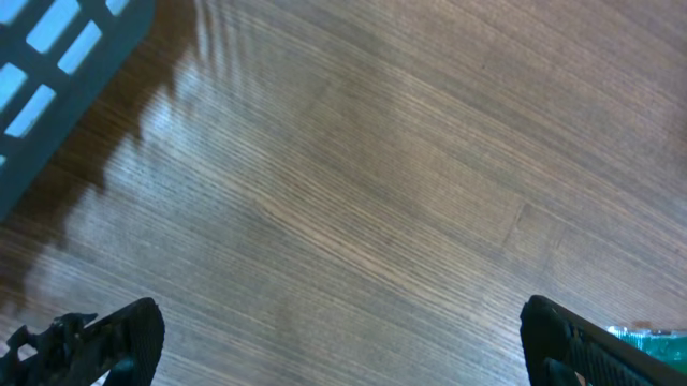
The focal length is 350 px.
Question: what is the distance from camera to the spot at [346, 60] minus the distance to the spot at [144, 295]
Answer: It's 1.5 in farther away.

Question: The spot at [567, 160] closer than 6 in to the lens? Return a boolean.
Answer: False

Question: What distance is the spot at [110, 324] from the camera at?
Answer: That's 2.9 in.

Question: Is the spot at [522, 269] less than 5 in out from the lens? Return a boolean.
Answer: False

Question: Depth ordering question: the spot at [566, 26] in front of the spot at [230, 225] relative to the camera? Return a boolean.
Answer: False

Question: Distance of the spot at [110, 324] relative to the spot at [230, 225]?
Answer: They're about 5.6 in apart.

